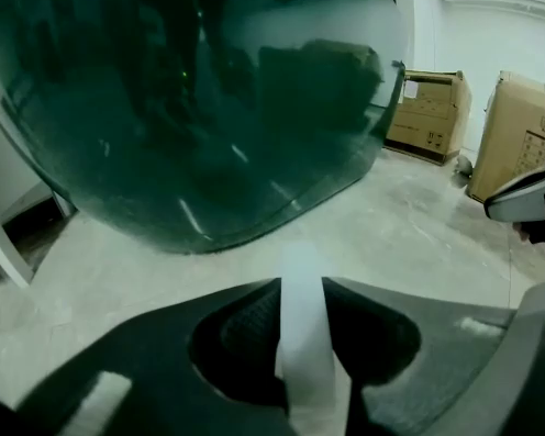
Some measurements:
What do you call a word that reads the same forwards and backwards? It is called a palindrome.
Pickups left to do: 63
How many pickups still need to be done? There are 63 pickups left to do.
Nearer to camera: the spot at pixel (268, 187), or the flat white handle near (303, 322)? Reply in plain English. When the spot at pixel (268, 187) and the flat white handle near (303, 322) are compared by distance to the camera, the closer is the flat white handle near (303, 322).
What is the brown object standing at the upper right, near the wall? It is a cardboard box.
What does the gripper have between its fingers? It has a flat, pale strip that looks like a handle between its fingers.
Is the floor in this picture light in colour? Yes, it is pale.
